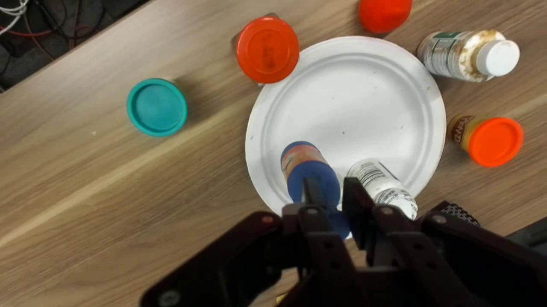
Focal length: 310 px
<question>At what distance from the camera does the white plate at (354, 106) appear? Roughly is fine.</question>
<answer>About 34 cm.</answer>
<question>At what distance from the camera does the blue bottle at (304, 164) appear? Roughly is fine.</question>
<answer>About 19 cm.</answer>
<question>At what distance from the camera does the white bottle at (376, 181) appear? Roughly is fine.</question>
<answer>About 31 cm.</answer>
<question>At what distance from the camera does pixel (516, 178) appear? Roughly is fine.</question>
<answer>About 39 cm.</answer>
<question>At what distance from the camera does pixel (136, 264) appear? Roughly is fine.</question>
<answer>About 39 cm.</answer>
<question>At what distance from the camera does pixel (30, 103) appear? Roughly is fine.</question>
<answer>About 31 cm.</answer>
